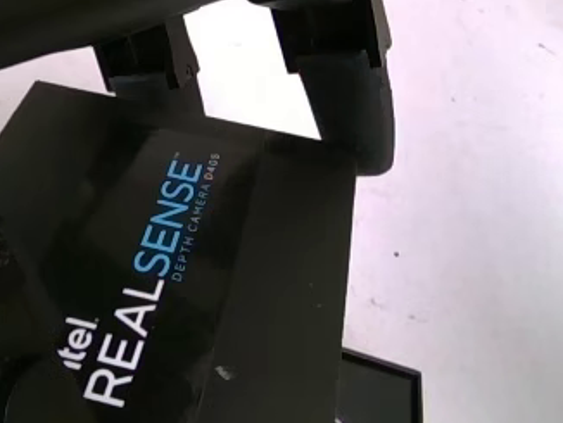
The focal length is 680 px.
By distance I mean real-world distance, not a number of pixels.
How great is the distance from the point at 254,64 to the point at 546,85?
16.3 centimetres

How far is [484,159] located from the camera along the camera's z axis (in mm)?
324

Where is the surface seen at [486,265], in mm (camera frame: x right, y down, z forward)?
(81, 21, 286)

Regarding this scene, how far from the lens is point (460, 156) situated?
1.053 ft

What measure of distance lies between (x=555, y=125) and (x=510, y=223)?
0.079m

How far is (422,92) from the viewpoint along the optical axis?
1.125 ft

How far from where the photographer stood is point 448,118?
1.101 feet

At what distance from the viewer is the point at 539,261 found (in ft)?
0.969

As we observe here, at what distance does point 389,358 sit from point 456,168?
0.348 ft

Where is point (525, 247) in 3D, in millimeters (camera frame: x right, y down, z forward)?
(101, 14, 298)

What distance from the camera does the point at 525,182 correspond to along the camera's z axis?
322 millimetres

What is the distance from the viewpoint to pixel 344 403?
0.646 ft

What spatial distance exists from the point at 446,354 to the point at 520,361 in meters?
0.029

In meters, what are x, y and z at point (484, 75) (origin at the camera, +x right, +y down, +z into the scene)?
(0.107, -0.073, 0.366)

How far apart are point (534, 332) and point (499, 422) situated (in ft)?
0.142

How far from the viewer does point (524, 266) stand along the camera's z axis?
0.954ft

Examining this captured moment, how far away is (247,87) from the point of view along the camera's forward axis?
306mm
